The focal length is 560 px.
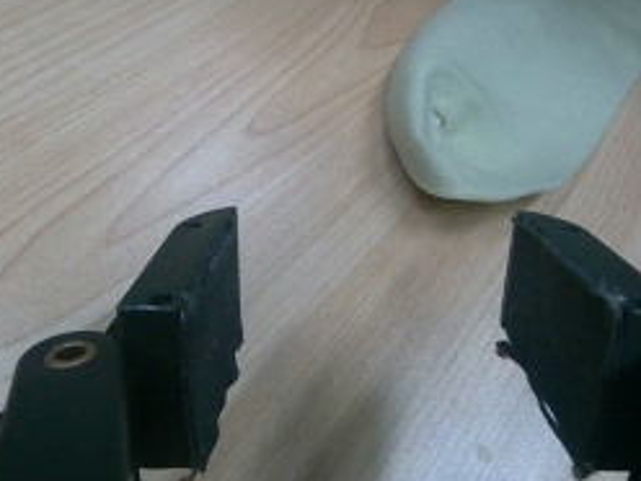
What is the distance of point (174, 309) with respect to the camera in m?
0.069

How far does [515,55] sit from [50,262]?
0.547 ft

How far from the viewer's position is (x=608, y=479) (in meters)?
0.126

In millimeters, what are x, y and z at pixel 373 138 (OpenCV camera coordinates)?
(16, -30, 167)

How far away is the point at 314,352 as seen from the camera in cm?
12.7

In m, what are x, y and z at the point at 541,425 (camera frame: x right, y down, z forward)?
(0.051, 0.043, 0.130)

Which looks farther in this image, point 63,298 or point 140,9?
point 140,9

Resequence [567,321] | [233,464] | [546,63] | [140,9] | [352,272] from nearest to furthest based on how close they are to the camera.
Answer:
[567,321]
[233,464]
[352,272]
[140,9]
[546,63]

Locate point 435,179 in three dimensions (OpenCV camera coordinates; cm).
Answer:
(3.1, -1.6, 15.0)

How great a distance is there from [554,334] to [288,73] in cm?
12.1

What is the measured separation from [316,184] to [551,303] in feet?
0.267

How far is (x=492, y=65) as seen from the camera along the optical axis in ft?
0.625

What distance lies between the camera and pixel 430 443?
0.400 feet

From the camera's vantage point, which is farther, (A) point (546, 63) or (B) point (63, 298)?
(A) point (546, 63)

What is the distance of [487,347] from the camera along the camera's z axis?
138 mm

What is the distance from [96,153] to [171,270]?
0.078m

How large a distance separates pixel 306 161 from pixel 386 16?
79 millimetres

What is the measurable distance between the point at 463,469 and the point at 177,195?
9.3 centimetres

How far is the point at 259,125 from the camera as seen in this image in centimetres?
16.0

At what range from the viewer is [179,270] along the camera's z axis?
7.9 centimetres

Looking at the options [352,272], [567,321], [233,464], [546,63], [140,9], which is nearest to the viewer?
[567,321]

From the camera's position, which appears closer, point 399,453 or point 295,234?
point 399,453

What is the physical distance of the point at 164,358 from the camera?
0.232ft
